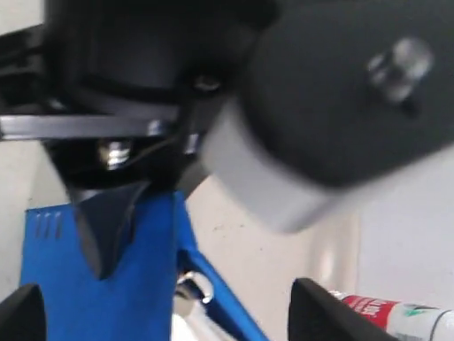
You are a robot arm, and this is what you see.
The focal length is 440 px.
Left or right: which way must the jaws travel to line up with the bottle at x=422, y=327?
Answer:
right
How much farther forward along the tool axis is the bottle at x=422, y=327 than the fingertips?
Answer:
around 17.5 cm
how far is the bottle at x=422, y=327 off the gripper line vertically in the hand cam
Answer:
down by 14.0 cm
